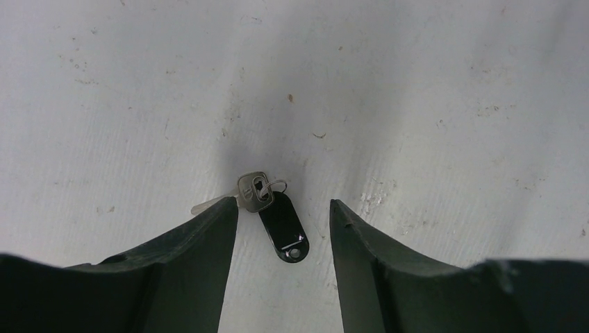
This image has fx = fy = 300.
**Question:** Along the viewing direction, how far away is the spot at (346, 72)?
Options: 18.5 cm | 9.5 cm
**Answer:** 18.5 cm

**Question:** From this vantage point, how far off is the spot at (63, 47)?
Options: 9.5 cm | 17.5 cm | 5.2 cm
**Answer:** 17.5 cm

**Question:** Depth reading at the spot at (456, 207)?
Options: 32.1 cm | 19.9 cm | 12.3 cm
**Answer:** 19.9 cm

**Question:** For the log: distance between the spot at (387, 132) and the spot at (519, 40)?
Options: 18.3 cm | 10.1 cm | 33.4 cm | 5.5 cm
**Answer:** 10.1 cm

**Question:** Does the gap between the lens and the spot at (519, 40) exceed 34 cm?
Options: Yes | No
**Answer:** No

